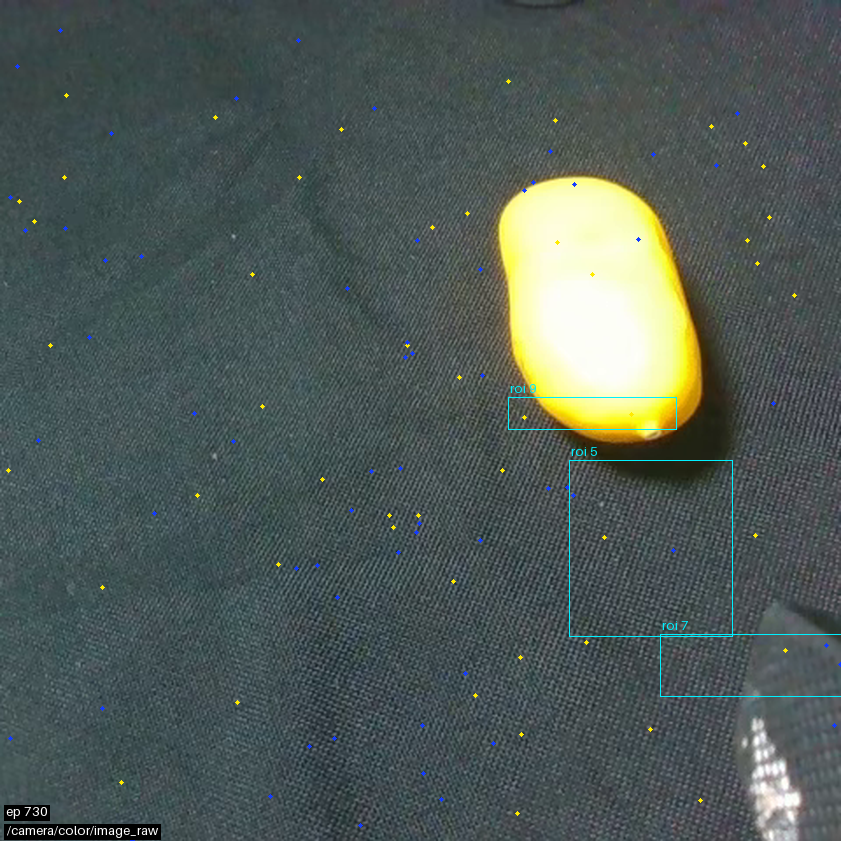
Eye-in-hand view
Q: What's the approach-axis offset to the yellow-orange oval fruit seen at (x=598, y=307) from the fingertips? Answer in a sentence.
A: Only counting the approach direction, the yellow-orange oval fruit seen at (x=598, y=307) is forward of the fingertip plane by 9.8 in.
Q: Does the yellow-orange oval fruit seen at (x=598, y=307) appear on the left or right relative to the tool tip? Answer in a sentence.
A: For alignment with the yellow-orange oval fruit seen at (x=598, y=307), the direction of travel is right.
